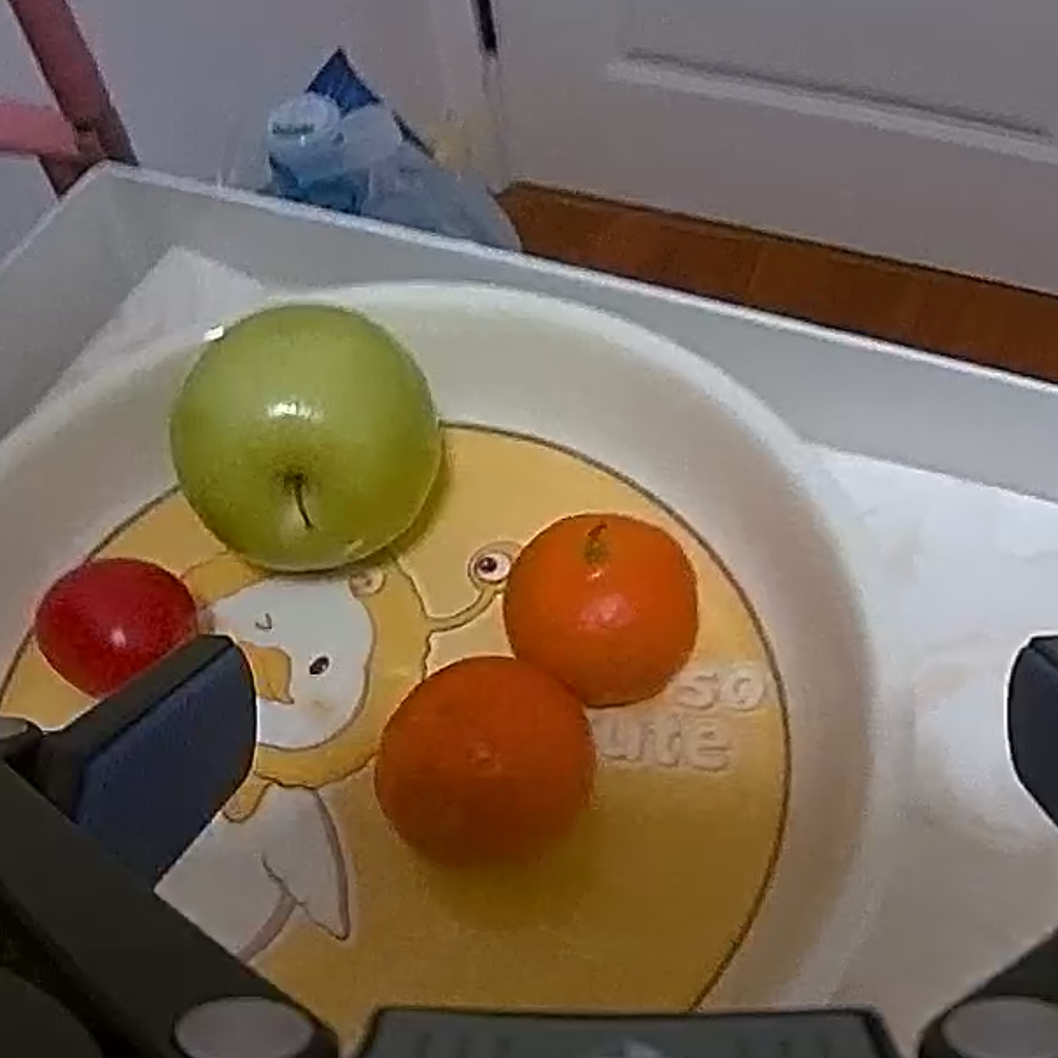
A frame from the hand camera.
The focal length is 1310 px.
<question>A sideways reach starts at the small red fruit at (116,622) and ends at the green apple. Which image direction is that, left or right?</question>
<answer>Right</answer>
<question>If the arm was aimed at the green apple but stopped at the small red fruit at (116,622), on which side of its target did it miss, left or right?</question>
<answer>Left</answer>
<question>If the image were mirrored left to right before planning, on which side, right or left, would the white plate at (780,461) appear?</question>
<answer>Left</answer>
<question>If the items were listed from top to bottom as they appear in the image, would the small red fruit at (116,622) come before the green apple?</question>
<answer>No</answer>
